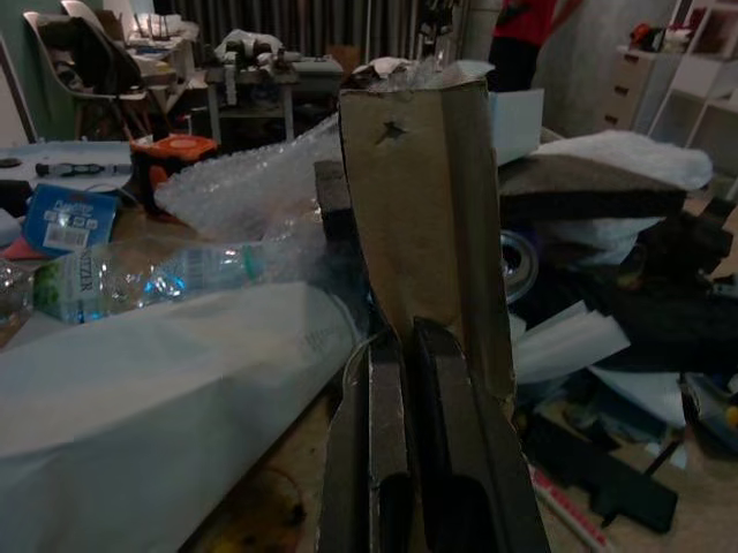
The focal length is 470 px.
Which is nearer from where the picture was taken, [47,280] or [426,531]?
[426,531]

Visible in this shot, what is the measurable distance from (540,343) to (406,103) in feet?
0.65

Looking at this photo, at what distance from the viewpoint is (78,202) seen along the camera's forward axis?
0.46m

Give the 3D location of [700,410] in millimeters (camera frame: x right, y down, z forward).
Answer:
(212, 91, 304)

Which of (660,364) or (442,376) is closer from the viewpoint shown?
(442,376)

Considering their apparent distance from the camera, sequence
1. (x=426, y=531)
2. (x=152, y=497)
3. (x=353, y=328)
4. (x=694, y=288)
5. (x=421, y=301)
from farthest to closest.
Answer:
(x=694, y=288), (x=353, y=328), (x=152, y=497), (x=421, y=301), (x=426, y=531)

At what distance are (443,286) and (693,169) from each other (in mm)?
371

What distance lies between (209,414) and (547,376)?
182 millimetres

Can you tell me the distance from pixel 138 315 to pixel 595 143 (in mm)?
406

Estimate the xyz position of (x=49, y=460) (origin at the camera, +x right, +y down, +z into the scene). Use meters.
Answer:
(-0.100, 0.059, 0.145)

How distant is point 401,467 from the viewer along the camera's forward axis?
0.213 ft

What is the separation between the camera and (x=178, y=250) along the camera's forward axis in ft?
1.17

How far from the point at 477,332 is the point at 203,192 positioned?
29.8cm

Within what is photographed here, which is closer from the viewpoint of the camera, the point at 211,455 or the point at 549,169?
the point at 211,455

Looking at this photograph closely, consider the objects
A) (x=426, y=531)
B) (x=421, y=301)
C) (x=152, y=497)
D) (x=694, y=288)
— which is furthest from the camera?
(x=694, y=288)

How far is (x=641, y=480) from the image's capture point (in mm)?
265

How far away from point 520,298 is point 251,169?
22.4 cm

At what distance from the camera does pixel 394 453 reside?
6.7cm

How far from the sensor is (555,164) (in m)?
0.35

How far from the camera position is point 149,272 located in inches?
13.41

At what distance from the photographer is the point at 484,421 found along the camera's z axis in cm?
7.5

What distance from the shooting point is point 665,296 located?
0.38m

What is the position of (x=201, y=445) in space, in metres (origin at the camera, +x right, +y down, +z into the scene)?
(-0.067, 0.069, 0.185)
